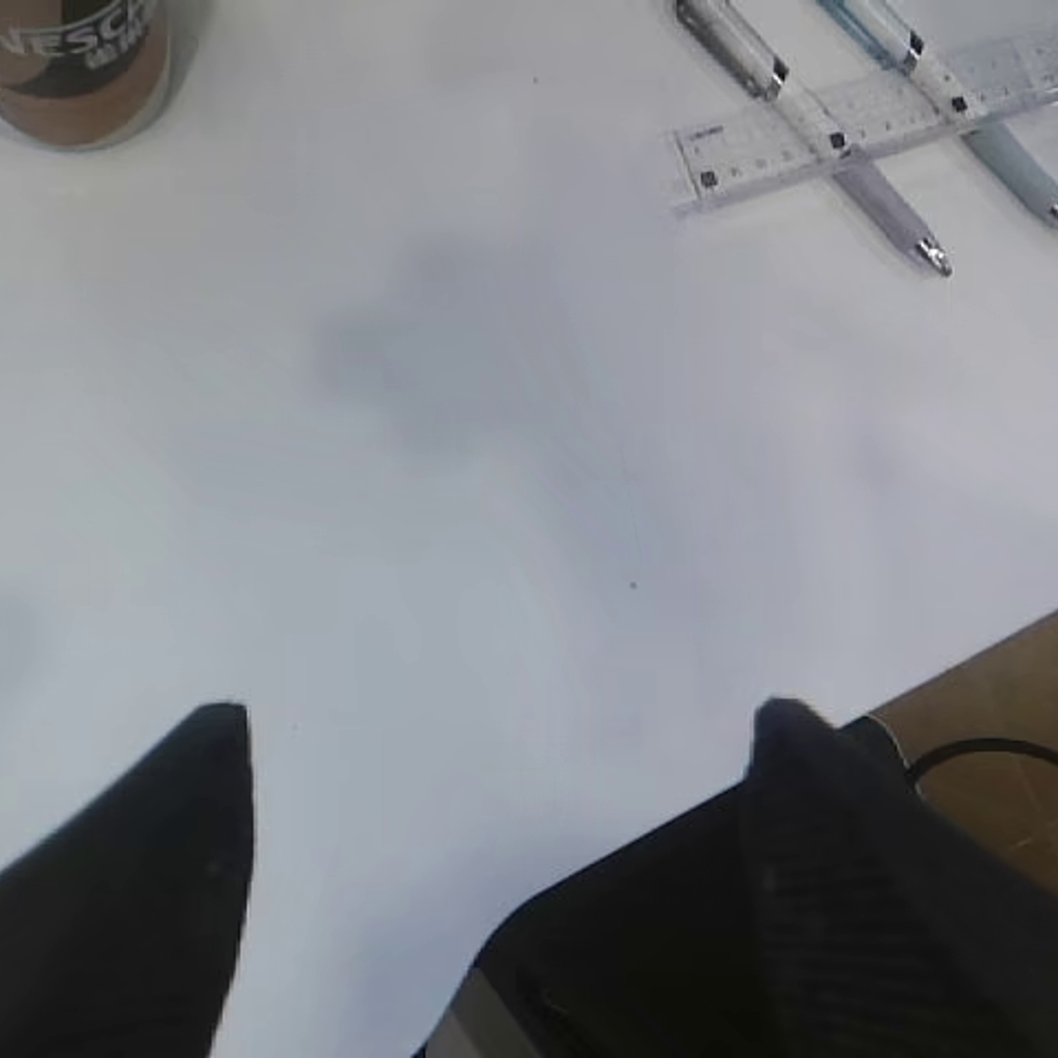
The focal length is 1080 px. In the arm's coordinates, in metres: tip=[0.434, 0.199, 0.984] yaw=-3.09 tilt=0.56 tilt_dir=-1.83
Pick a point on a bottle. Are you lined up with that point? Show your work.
Bottle: at (76, 71)
Where the gripper would land: (360, 708)
Error right in the picture ≈ -0.082 m
Error up in the picture ≈ 0.167 m
Picture right, in the arm's axes = (cos(yaw), sin(yaw)) = (cos(-3.09), sin(-3.09)) = (-0.999, -0.052)
Picture up, in the arm's axes = (-sin(yaw), cos(yaw)) = (0.052, -0.999)
Move = error right × picture right + error up × picture up = -0.082 × (-0.999, -0.052) + 0.167 × (0.052, -0.999) = (0.091, -0.163) m
Goal = tip + move = (0.434, 0.199) + (0.091, -0.163) = (0.525, 0.036) m
Length of the move = √(0.091² + (-0.163)²) = 0.187 m
Lined up (within 0.02 m)? 0.187 ≥ 0.02, so no
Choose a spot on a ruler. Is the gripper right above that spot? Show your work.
Ruler: at (748, 155)
Where the gripper would land: (360, 708)
Error right in the picture ≈ 0.126 m
Error up in the picture ≈ 0.186 m
Picture right, in the arm's axes = (cos(yaw), sin(yaw)) = (cos(-3.09), sin(-3.09)) = (-0.999, -0.052)
Picture up, in the arm's axes = (-sin(yaw), cos(yaw)) = (0.052, -0.999)
Move = error right × picture right + error up × picture up = 0.126 × (-0.999, -0.052) + 0.186 × (0.052, -0.999) = (-0.116, -0.192) m
Goal = tip + move = (0.434, 0.199) + (-0.116, -0.192) = (0.318, 0.007) m
Length of the move = √((-0.116)² + (-0.192)²) = 0.224 m
Lined up (within 0.02 m)? 0.224 ≥ 0.02, so no
